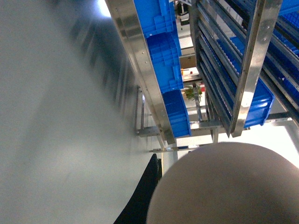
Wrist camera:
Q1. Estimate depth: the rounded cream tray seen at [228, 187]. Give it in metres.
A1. 0.077 metres

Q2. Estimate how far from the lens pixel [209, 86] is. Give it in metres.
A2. 1.867 metres

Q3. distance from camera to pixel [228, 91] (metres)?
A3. 1.382 metres

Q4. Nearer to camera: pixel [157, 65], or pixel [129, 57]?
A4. pixel [129, 57]

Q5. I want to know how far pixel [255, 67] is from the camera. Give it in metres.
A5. 0.940 metres

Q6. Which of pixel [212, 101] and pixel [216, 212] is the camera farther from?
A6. pixel [212, 101]

